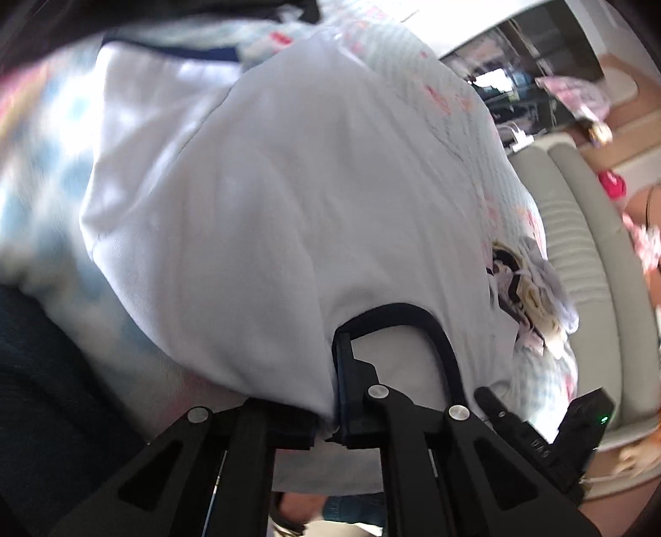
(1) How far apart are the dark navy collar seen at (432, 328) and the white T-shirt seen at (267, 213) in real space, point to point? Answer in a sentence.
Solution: The Euclidean distance from the dark navy collar seen at (432, 328) to the white T-shirt seen at (267, 213) measures 13.6 cm.
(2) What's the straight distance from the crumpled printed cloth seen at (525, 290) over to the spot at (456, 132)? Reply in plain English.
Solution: Straight-line distance, the crumpled printed cloth seen at (525, 290) to the spot at (456, 132): 49.3 cm.
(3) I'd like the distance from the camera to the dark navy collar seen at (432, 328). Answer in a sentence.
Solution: The z-distance from the camera to the dark navy collar seen at (432, 328) is 17.3 cm.
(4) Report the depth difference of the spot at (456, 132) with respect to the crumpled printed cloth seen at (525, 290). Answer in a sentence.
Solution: Along the optical axis, the spot at (456, 132) is offset behind the crumpled printed cloth seen at (525, 290) by 26.3 cm.
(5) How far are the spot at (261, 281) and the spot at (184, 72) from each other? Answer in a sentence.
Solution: The vector from the spot at (261, 281) to the spot at (184, 72) has a length of 14.7 cm.
